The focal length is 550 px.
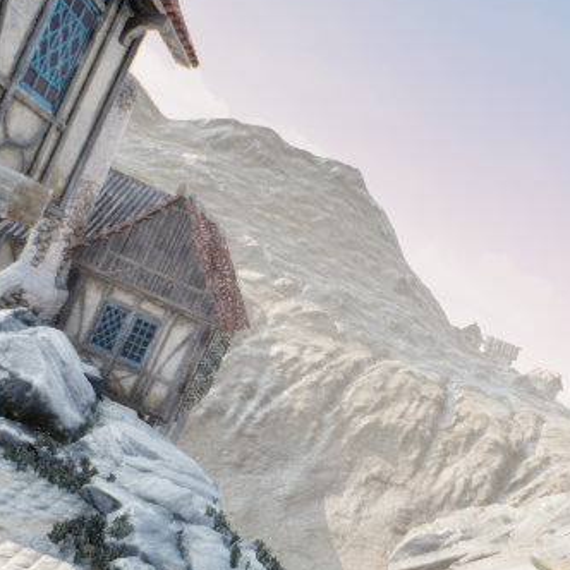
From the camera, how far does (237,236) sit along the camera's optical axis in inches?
3158

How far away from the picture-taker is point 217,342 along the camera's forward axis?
57.2 ft

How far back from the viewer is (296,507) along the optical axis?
114 feet

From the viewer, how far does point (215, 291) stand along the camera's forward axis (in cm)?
1544

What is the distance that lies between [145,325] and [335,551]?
23.2 metres

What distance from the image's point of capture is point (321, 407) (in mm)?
46336

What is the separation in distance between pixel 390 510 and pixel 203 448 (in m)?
13.7

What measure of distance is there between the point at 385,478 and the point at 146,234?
31486 millimetres

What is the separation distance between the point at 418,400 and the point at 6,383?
44.9 meters

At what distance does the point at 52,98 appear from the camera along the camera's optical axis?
6.89 metres

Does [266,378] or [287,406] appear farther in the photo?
[266,378]

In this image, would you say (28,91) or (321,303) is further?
(321,303)

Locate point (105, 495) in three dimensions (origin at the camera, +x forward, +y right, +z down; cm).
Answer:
(894, -285, 343)

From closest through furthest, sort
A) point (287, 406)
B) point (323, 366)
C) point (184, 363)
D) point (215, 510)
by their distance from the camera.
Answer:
point (215, 510) → point (184, 363) → point (287, 406) → point (323, 366)

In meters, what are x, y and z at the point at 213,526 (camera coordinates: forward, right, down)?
(9.13, -1.17, 4.11)

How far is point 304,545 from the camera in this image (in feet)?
104

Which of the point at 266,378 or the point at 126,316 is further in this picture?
the point at 266,378

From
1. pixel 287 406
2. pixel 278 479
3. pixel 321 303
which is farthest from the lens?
pixel 321 303

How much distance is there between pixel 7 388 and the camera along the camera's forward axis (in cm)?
1085

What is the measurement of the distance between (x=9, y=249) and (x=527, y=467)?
42.3 metres

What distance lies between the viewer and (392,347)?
6760 cm

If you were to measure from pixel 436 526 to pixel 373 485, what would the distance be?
5404 millimetres

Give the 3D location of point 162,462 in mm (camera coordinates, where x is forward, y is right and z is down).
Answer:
(11186, -2442, 3653)
